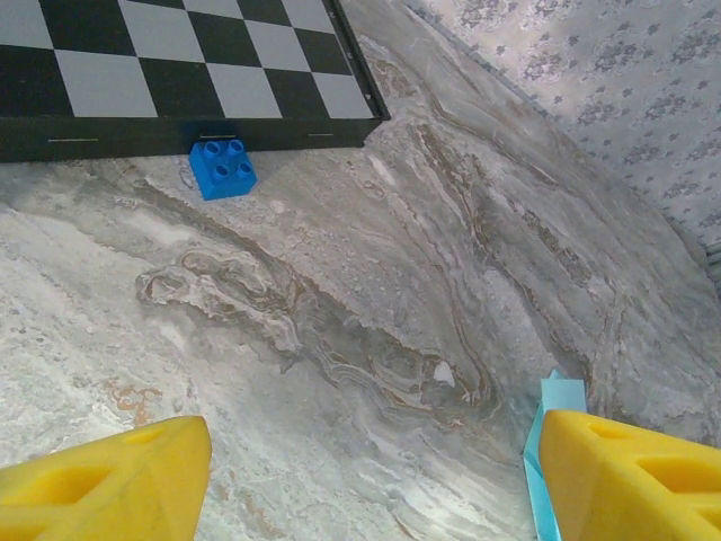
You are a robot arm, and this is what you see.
range to the spot at pixel (98, 209): 24.8cm
Euclidean the spot at pixel (638, 358)–the spot at pixel (691, 414): 11.3cm
far object the spot at pixel (638, 358) vs the spot at pixel (81, 34): The spot at pixel (638, 358)
the spot at pixel (34, 44) z-depth: 22.0cm
depth excess of the spot at pixel (673, 200) over the spot at pixel (259, 307): 44.1cm
